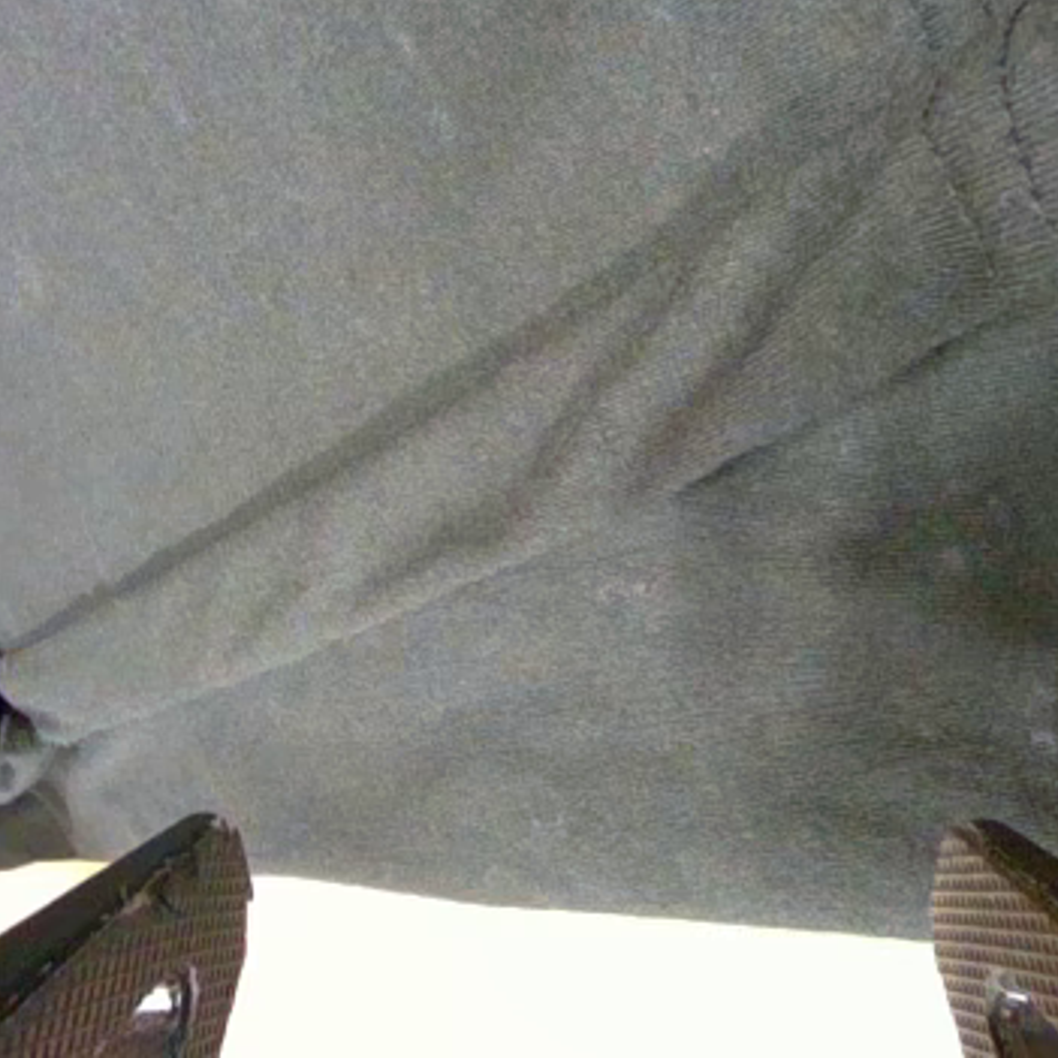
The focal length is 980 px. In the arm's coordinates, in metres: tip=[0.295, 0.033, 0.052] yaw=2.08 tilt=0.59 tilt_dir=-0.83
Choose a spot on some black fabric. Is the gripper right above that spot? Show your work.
Black fabric: pixel (553, 435)
Where the gripper would land: (817, 578)
Offset right in the picture ≈ -0.045 m
Offset up in the picture ≈ 0.009 m
Picture right, in the arm's axes = (cos(yaw), sin(yaw)) = (cos(2.08), sin(2.08)) = (-0.487, 0.873)
Picture up, in the arm's axes = (-sin(yaw), cos(yaw)) = (-0.873, -0.487)
Move = offset right × picture right + offset up × picture up = -0.045 × (-0.487, 0.873) + 0.009 × (-0.873, -0.487) = (0.014, -0.044) m
Goal = tip + move = (0.295, 0.033) + (0.014, -0.044) = (0.309, -0.011) m
Length of the move = √(0.014² + (-0.044)²) = 0.046 m
Lined up (within 0.02 m)? 0.046 ≥ 0.02, so no
